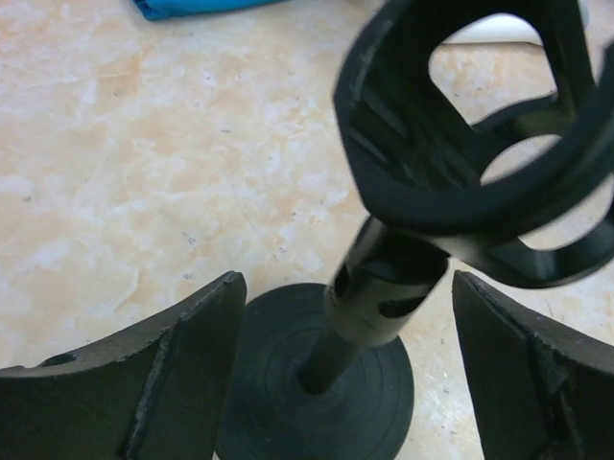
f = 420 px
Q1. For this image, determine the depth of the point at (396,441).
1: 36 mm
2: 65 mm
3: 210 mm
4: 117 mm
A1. 3

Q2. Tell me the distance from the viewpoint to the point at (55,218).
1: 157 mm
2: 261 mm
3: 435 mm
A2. 2

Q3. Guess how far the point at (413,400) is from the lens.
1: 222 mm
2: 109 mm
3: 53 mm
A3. 1

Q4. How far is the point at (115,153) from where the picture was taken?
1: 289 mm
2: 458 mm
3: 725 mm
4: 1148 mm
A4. 1

